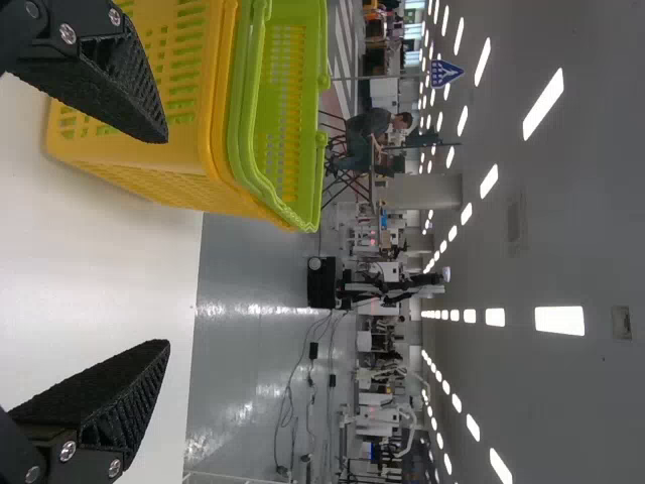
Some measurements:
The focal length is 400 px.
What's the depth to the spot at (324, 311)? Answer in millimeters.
5509mm.
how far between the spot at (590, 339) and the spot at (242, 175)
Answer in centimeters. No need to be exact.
408cm.
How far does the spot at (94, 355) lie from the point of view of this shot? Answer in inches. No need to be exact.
16in.
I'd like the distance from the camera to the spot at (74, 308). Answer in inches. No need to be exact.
15in.
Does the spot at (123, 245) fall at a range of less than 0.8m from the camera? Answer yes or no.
Yes.
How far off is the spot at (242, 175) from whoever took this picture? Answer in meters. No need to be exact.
0.29m.
